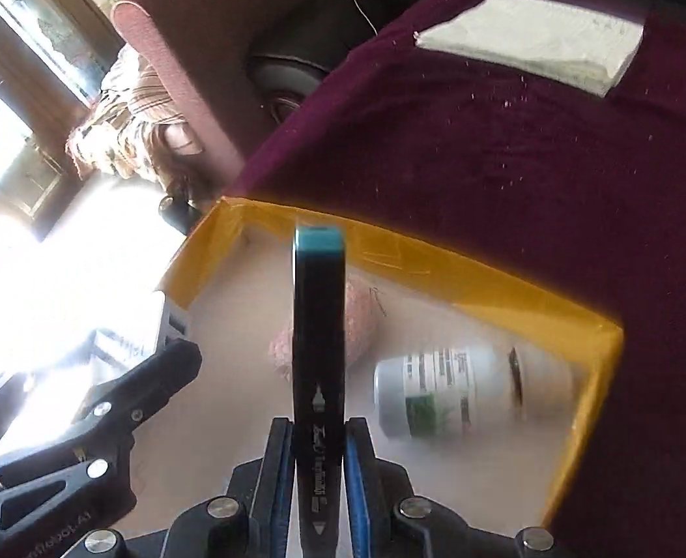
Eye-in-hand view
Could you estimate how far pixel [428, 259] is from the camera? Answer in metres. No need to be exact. 0.17
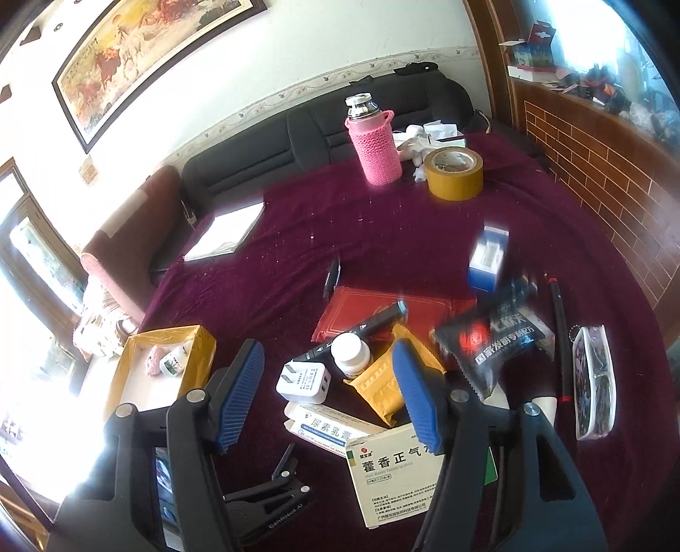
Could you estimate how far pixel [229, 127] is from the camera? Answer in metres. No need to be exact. 1.42
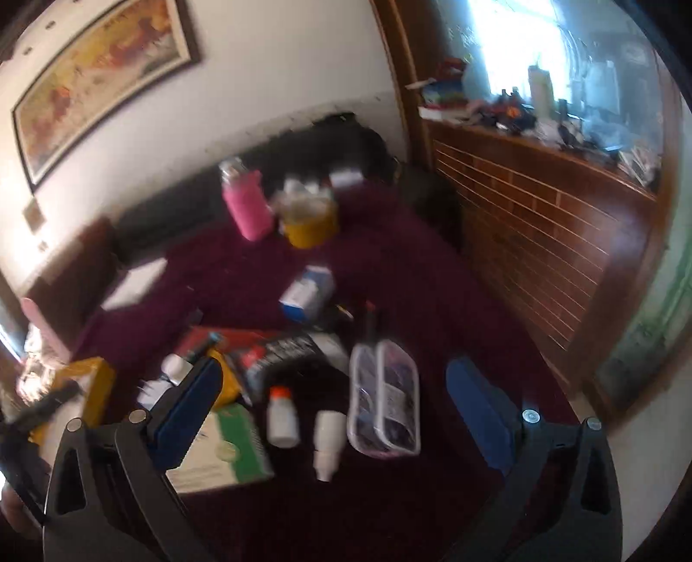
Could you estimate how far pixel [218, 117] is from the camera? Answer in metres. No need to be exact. 1.30
